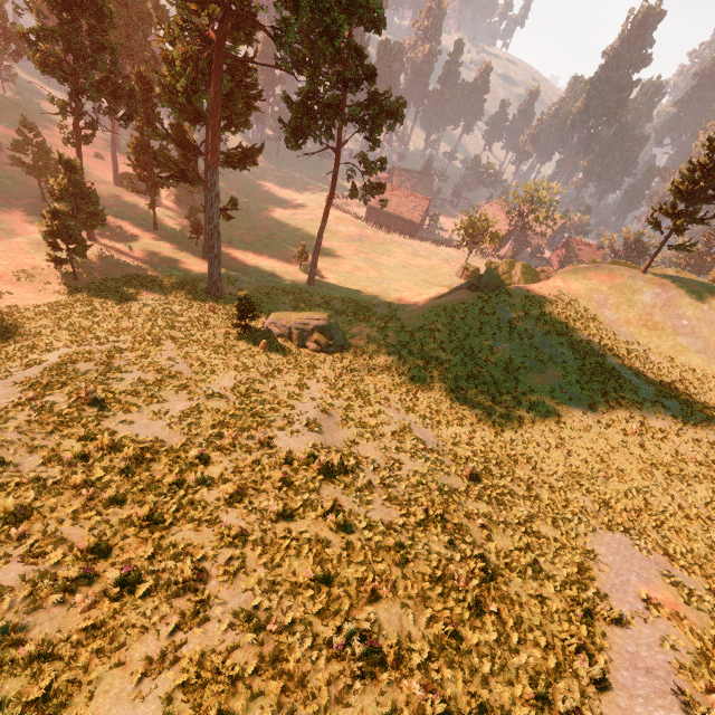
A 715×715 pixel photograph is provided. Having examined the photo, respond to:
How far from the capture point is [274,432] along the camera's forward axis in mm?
14891

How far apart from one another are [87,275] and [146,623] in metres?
33.5

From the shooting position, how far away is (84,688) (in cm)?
598

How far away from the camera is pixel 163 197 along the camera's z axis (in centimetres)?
5744

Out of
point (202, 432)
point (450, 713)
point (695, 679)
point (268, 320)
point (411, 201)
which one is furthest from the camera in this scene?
point (411, 201)

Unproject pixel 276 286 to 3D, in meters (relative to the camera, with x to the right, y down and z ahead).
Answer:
(-8.77, -7.68, 38.72)

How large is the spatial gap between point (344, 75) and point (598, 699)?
36.7 m

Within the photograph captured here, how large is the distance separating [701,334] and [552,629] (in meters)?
34.4

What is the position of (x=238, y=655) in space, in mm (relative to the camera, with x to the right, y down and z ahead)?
(-2209, 5527, 6637)

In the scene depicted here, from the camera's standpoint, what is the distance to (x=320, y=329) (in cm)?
2716

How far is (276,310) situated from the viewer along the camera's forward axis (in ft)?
109

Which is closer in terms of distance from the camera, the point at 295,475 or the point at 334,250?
the point at 295,475

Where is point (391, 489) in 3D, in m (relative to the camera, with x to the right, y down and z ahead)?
(1.22, 4.72, 12.76)

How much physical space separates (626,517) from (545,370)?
12.2 meters

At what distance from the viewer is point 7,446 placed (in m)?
10.5

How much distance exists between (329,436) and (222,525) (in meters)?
6.75

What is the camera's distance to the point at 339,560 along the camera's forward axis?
29.9 ft

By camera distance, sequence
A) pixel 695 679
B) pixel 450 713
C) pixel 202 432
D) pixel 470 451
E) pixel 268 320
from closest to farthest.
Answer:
1. pixel 450 713
2. pixel 695 679
3. pixel 202 432
4. pixel 470 451
5. pixel 268 320

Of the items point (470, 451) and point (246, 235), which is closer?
point (470, 451)

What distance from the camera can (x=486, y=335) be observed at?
29.2 m

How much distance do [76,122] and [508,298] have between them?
41882 millimetres

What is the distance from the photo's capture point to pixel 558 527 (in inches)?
555

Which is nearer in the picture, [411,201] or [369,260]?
[369,260]
